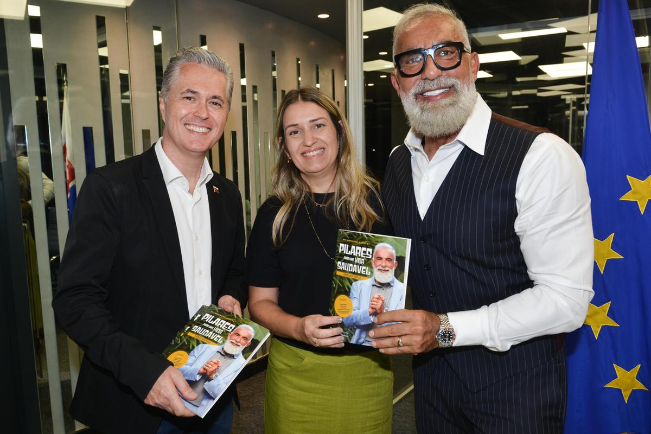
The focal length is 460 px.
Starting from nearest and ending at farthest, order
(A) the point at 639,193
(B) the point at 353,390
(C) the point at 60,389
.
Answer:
(B) the point at 353,390
(A) the point at 639,193
(C) the point at 60,389

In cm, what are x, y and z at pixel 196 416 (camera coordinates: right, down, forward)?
(-51, 79, 182)

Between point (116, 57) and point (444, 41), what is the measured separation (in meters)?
2.34

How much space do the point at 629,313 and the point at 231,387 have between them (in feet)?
6.66

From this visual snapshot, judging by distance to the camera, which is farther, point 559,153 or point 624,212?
point 624,212

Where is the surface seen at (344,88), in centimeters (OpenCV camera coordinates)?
(22, -149, 533)

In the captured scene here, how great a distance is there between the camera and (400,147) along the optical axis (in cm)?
196

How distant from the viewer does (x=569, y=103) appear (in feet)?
9.98

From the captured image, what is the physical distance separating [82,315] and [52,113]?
5.84ft

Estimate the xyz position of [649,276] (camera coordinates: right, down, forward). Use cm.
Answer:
(163, 30, 232)

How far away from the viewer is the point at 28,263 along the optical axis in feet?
8.60

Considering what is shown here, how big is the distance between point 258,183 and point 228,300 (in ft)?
8.77

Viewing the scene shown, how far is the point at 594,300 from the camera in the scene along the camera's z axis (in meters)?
2.42

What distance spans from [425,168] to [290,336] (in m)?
0.82

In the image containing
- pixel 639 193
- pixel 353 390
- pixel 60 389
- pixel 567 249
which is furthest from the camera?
pixel 60 389

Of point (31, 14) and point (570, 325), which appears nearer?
point (570, 325)

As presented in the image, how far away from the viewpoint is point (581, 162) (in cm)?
143

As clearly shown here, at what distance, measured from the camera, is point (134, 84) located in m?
3.26

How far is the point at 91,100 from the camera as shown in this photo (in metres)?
2.91

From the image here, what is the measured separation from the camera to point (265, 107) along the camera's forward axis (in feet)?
14.3

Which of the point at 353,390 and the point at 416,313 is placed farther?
the point at 353,390

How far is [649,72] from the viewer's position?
284 cm

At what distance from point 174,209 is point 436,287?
39.0 inches
